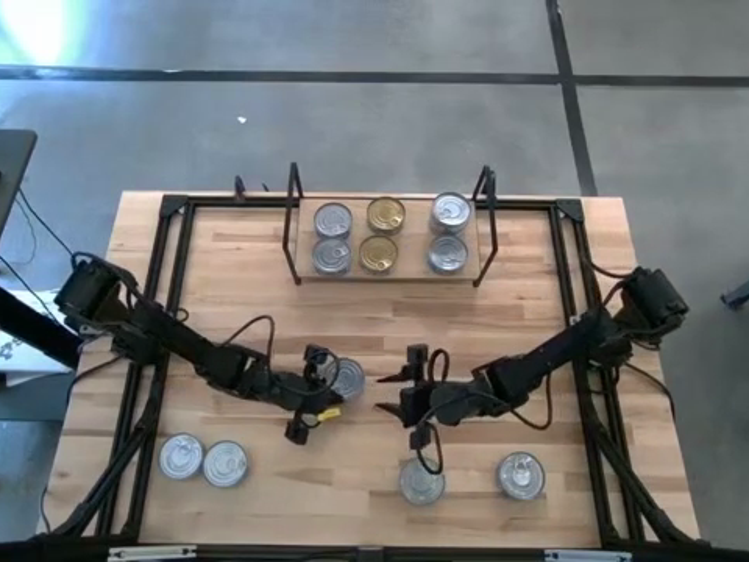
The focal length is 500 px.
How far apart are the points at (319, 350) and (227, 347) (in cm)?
17.9
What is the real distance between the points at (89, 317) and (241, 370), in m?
0.251
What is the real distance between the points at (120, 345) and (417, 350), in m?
0.528
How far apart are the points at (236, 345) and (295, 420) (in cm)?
19.0
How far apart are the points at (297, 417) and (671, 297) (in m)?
0.635
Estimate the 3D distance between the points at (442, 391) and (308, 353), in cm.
28.5
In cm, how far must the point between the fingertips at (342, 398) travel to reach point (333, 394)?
3.4
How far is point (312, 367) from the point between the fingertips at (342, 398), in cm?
10.0
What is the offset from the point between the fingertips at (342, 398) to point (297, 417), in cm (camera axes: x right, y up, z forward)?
-8.1, -2.0, -6.4
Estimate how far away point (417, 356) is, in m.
0.865
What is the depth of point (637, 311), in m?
0.703
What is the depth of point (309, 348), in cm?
93.9
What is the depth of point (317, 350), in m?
0.919
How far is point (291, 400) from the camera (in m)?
0.799
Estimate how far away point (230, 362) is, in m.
0.815
